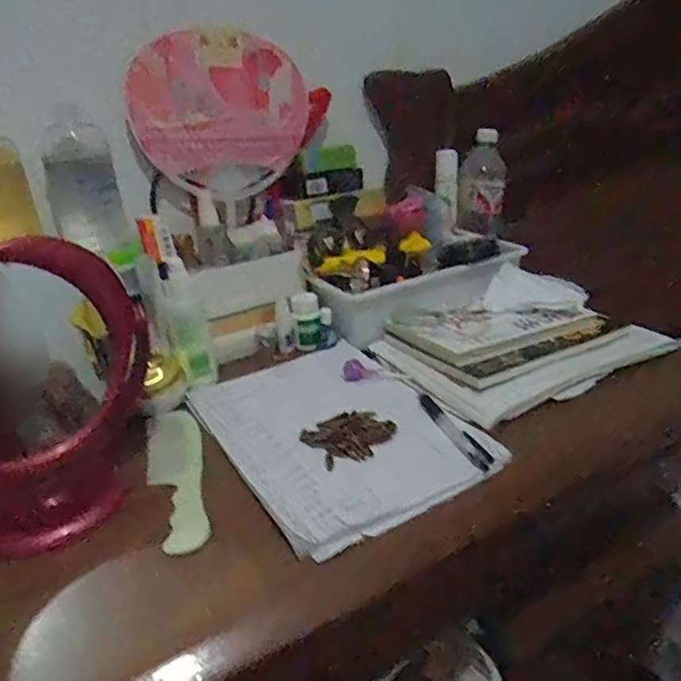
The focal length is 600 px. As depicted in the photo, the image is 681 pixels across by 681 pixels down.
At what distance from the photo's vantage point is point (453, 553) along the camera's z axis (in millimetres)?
650

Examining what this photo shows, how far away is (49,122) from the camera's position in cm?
64.4

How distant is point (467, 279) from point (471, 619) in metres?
0.39

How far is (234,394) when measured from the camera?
0.66 m

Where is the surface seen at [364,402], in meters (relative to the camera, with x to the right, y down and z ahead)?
(0.025, 0.065, 0.628)

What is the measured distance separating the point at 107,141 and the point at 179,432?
0.34 metres

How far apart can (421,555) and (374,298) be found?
299 millimetres

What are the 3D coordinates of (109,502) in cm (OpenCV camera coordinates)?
(-19.9, 13.9, 51.3)

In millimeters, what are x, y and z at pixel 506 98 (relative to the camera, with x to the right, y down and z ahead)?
(233, -339, 836)

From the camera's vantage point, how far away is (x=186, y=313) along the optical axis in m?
0.67

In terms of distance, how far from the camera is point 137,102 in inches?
27.83

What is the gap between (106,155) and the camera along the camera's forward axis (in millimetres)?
683

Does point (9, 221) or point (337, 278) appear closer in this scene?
point (9, 221)

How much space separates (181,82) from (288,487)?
0.51 metres

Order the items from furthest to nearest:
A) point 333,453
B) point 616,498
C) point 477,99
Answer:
point 477,99 → point 616,498 → point 333,453

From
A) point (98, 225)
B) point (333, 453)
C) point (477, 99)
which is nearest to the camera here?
point (333, 453)

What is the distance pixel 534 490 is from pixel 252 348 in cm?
36.8

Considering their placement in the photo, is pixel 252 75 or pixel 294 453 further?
pixel 252 75

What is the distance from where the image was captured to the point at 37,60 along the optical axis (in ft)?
2.02

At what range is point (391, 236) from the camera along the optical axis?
0.82 m

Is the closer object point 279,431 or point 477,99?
point 279,431

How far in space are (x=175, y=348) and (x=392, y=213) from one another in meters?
0.35

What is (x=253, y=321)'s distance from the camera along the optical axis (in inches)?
29.40
